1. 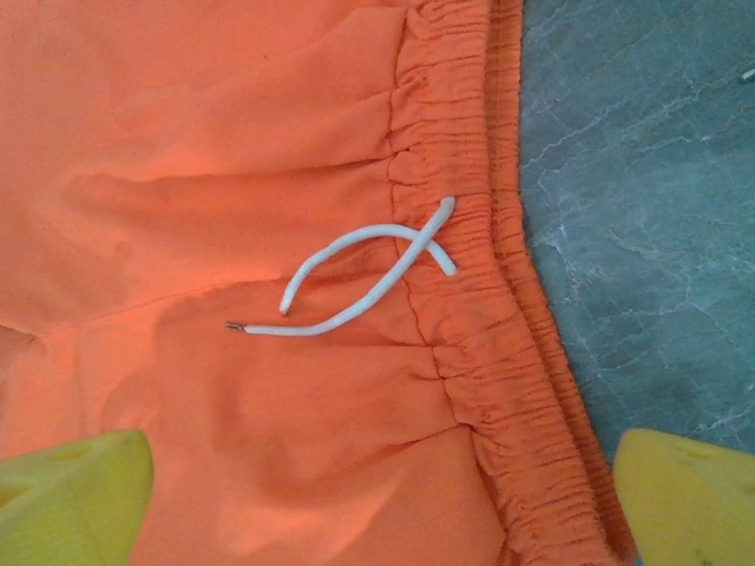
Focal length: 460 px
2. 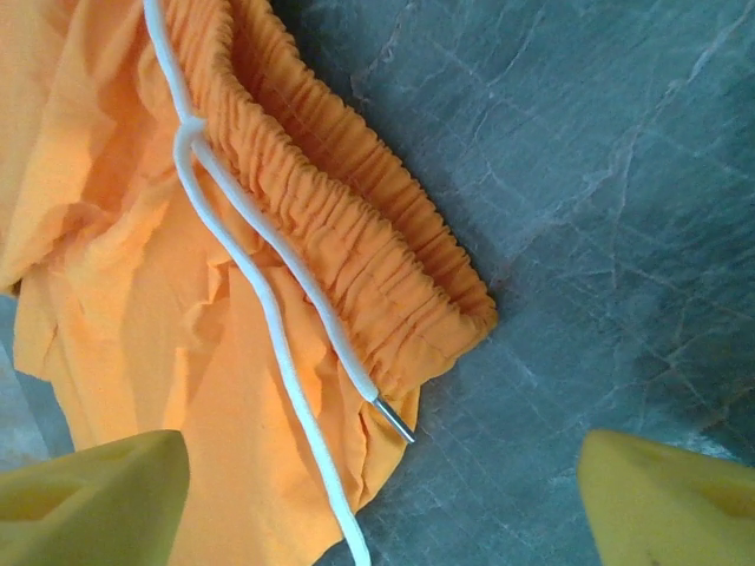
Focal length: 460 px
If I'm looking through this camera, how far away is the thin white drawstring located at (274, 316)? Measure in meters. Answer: Around 0.139 meters.
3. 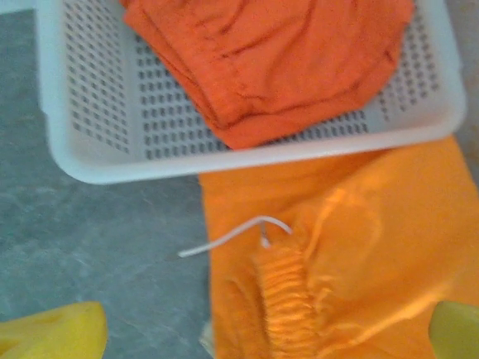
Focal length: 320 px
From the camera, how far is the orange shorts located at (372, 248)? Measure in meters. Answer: Around 0.266 meters.
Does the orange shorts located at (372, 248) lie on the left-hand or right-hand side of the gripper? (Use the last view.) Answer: Right.
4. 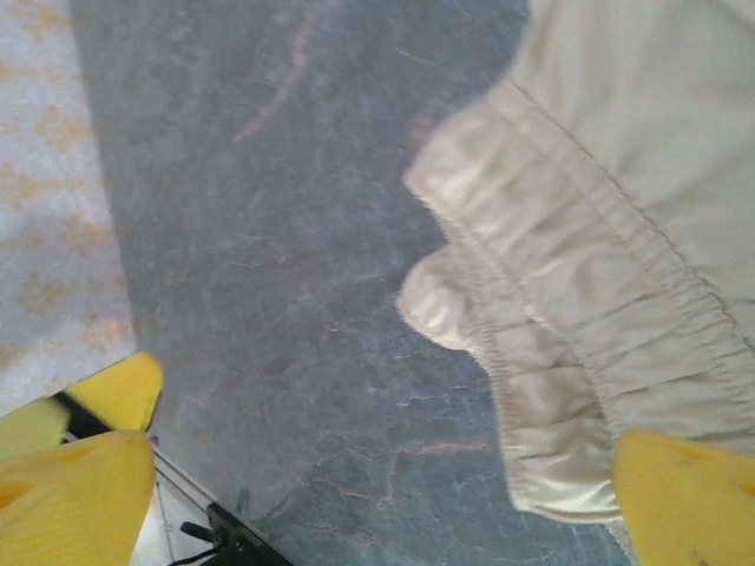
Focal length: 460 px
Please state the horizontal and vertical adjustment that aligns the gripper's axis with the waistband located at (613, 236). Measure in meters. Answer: Right: 0.064 meters, up: 0.027 meters.
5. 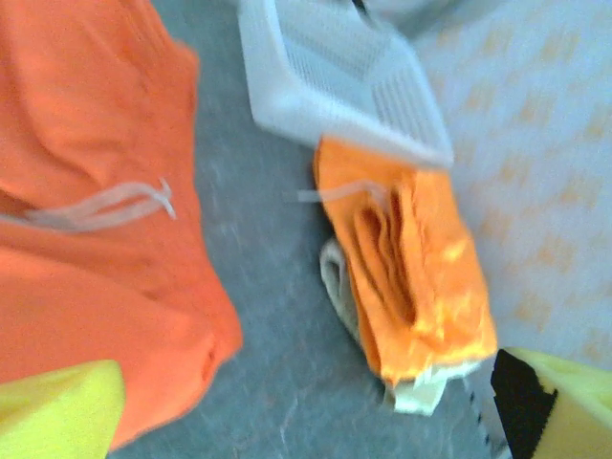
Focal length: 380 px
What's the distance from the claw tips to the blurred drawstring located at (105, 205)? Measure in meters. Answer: Around 0.243 meters.
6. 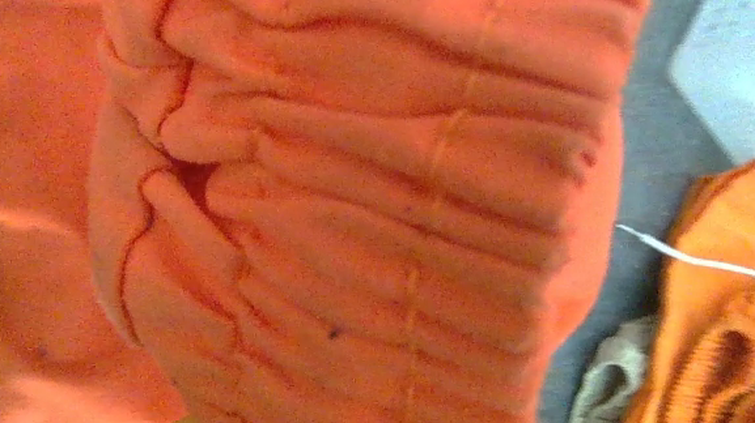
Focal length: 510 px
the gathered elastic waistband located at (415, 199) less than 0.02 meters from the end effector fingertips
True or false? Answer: False.
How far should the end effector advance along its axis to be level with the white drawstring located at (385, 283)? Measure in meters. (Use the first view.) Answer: Around 0.115 meters.
